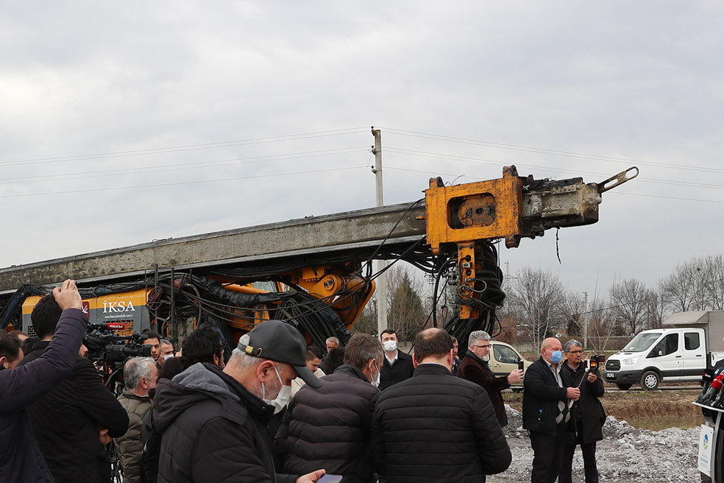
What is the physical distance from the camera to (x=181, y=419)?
272 centimetres

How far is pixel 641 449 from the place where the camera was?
11922 millimetres

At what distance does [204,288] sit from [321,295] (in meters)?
1.95

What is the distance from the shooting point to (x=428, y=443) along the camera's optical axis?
3.86 m

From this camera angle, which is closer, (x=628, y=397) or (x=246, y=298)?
(x=246, y=298)

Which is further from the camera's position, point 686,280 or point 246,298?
point 686,280

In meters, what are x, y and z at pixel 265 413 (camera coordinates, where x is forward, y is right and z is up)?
(2.85, -0.35, -0.63)

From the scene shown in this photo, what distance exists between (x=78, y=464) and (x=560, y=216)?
7606 mm

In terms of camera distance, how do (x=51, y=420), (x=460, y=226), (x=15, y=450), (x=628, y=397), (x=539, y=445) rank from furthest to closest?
(x=628, y=397), (x=460, y=226), (x=539, y=445), (x=51, y=420), (x=15, y=450)

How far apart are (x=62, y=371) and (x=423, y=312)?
30542mm

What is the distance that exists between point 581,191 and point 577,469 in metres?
4.09

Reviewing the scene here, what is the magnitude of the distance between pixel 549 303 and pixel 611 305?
15492 mm

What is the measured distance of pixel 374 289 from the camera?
1202 cm

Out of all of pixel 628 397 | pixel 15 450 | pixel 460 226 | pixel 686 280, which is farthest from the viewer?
pixel 686 280

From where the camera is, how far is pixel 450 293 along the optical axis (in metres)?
10.8

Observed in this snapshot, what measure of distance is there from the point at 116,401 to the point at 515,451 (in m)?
9.54

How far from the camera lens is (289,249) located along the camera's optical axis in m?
11.9

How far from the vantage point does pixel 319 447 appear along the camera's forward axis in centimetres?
407

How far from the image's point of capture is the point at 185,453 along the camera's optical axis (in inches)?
104

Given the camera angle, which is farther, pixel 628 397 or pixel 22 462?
pixel 628 397

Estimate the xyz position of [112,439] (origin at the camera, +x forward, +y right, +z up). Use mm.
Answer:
(4095, -1307, -1037)

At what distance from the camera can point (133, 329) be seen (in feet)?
40.9

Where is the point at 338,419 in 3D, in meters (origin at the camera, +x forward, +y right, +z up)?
(4.07, -0.12, -0.92)
